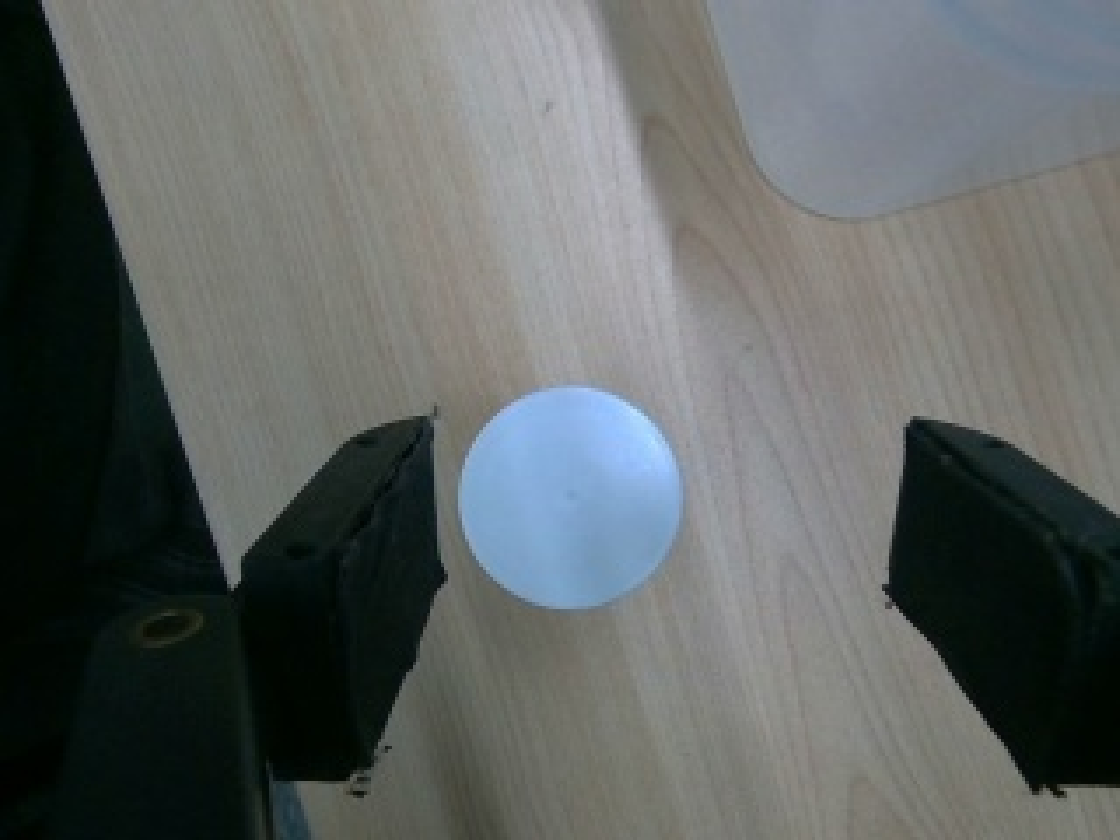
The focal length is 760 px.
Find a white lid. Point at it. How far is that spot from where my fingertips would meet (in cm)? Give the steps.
Where the fingertips would meet: at (660, 463), depth ≈ 11.2 cm
White lid: at (568, 491), depth ≈ 13.6 cm
Forward = object depth − fingertip depth = 13.6 − 11.2 = 2.4 cm
Right of the fingertips ≈ -1.4 cm
Down from the fingertips ≈ 0.6 cm
Straight-line distance = √(forward² + right² + down²) = √(2.4² + (-1.4)² + 0.6²) = 2.8 cm
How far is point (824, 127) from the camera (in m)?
0.194
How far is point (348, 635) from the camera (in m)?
0.071
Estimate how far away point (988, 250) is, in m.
0.197
